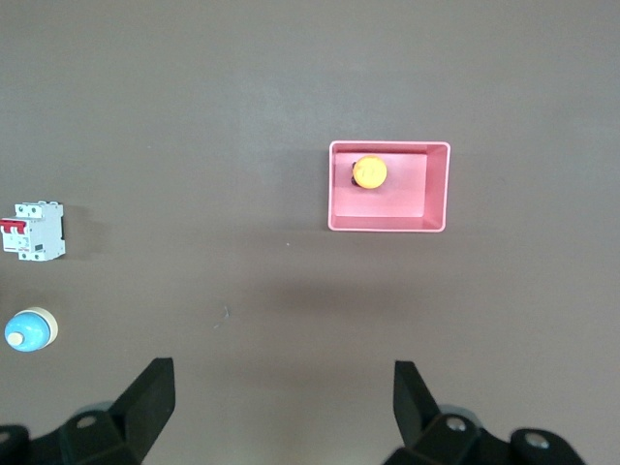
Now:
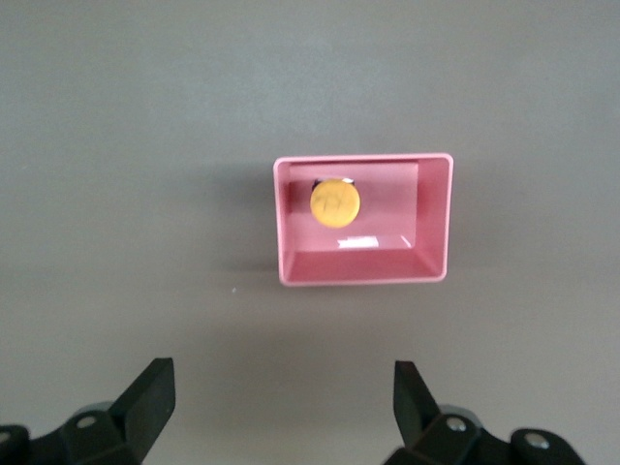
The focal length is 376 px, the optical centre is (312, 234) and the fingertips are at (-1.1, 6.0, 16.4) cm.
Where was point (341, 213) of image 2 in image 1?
[374, 179]
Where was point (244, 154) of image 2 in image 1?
[304, 143]
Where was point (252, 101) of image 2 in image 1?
[312, 107]
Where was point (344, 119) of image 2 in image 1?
[375, 121]
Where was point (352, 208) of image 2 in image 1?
[381, 175]
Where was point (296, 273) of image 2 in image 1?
[339, 222]
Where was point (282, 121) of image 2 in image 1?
[331, 121]
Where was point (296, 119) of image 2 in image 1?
[342, 120]
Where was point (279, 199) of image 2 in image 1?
[332, 168]
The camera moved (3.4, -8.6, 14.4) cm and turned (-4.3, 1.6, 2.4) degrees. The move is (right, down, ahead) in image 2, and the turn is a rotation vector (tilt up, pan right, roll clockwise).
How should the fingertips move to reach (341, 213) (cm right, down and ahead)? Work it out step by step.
In image 1: (374, 179)
Lens distortion: small
Without the rotation = (374, 179) rotated by (4.3, -1.6, -2.4) degrees = (361, 148)
Shift in y = 148 − 213 = -65 px
Pixels from centre = 148 − 234 = -86 px
Depth = (focal length × move down − pixels from centre × move ahead) / shift = (376 × (-8.6) − (-86) × 14.4) / (-65) = (-3233.6 − (-1238.4)) / (-65) = -1995.2 / (-65) = 30.7 cm
Right of the camera = (x − centre x) × depth / focal length = (341 − 312) × 30.7 / 376 = 2.4 cm
Down from the camera = (y − centre y) × depth / focal length = (213 − 234) × 30.7 / 376 = -1.7 cm
From the fingertips = (right, down, depth) − fingertips = (2.4, -1.7, 30.7) − (-1.1, 6.0, 16.4) = (3.5, -7.7, 14.3) cm
Is that point where the fingertips would close? no
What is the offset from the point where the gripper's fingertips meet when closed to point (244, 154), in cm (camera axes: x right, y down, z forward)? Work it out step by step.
In image 1: (304, 143)
Lens distortion: small
Without the rotation = (304, 143) rotated by (4.3, -1.6, -2.4) degrees = (289, 113)
Shift in x = 289 − 244 = 45 px
Pixels from centre = 289 − 312 = -23 px
Depth = (focal length × move right − pixels from centre × move ahead) / shift = (376 × 3.4 − (-23) × 14.4) / 45 = (1278.4 − (-331.2)) / 45 = 1609.6 / 45 = 35.8 cm
Right of the camera = (x − centre x) × depth / focal length = (244 − 312) × 35.8 / 376 = -6.5 cm
Down from the camera = (y − centre y) × depth / focal length = (154 − 234) × 35.8 / 376 = -7.6 cm
From the fingertips = (right, down, depth) − fingertips = (-6.5, -7.6, 35.8) − (-1.1, 6.0, 16.4) = (-5.4, -13.6, 19.4) cm
Is that point where the fingertips would close? no
